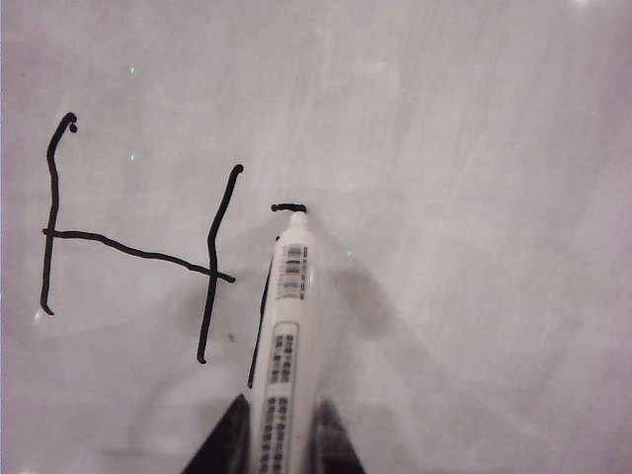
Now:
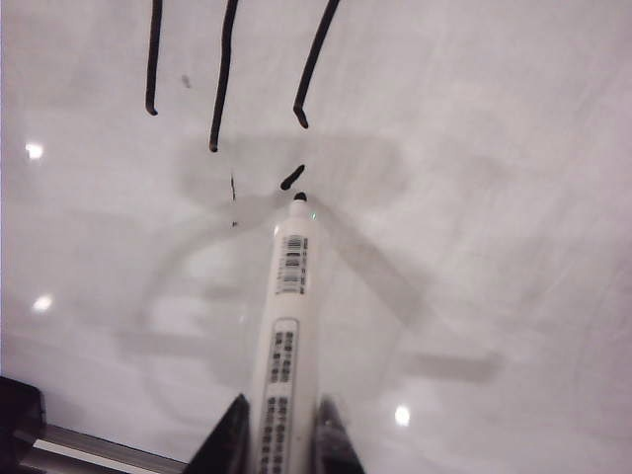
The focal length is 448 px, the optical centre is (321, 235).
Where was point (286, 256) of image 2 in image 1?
moved
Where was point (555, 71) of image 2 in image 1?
[519, 317]
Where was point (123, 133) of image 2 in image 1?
[176, 378]
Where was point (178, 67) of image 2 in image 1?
[225, 328]
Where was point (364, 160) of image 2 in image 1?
[378, 387]
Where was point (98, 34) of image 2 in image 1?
[163, 309]
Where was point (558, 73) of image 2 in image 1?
[521, 318]
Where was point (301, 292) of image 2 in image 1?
moved
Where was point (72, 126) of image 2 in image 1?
[134, 375]
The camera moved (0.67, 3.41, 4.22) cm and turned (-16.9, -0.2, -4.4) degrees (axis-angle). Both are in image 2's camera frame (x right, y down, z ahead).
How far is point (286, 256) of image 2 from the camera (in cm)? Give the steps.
Match in image 1: it moved, so can't triangulate
Depth by eye ≈ 12.2 cm
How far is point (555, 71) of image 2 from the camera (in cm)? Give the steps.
Match in image 1: (519, 317)
Lens distortion: small
With the camera's turn undone = (519, 317) rotated by (16.9, 0.2, 4.4) degrees = (516, 199)
Parallax in y = 199 - 71 = 128 px
Pixels from centre = 199 - 235 = -36 px
Depth = (focal length · move down - pixels from centre · move ahead) / parallax = (448 · 3.41 - (-36) · 4.22) / 128 = (1527.68 - (-151.92)) / 128 = 1679.6 / 128 = 13.1 cm
